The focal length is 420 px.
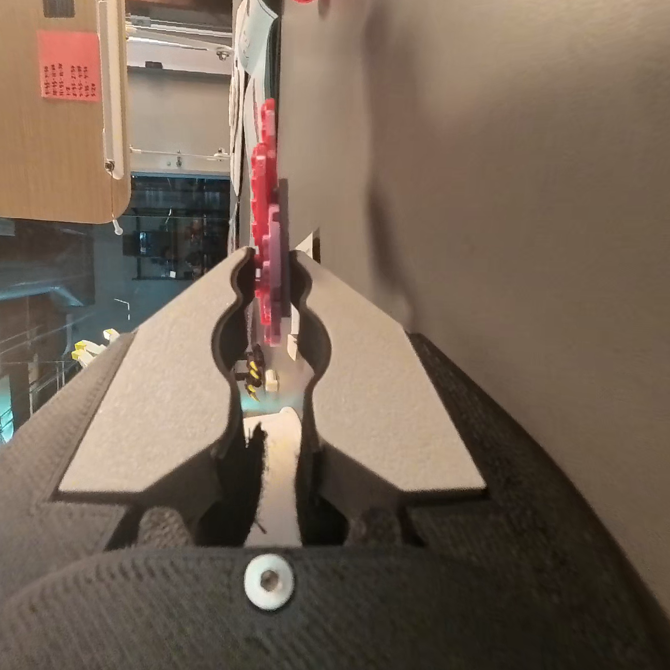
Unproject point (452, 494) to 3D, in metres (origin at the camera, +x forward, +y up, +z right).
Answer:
(0.070, -0.024, 0.017)

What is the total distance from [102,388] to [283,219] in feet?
0.24

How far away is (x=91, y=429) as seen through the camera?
0.07 meters

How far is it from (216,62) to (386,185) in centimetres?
451.0

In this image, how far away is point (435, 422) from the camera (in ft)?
0.27

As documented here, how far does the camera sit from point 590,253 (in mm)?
70

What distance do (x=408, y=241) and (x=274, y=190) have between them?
0.04 meters

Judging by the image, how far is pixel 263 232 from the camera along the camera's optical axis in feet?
0.41

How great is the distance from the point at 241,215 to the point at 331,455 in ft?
1.67

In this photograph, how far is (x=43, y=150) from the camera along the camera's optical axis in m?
0.48

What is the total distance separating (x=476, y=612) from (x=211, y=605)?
3.0 cm

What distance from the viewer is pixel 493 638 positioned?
2.06 inches

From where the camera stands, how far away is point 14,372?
13.793ft

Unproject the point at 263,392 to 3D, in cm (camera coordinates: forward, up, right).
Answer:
(35.3, -4.5, -6.5)

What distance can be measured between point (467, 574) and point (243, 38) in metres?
0.42

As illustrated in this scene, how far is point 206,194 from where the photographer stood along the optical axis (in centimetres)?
423.2

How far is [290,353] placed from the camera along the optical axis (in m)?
0.24

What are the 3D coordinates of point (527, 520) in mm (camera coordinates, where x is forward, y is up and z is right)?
(68, -26, 27)
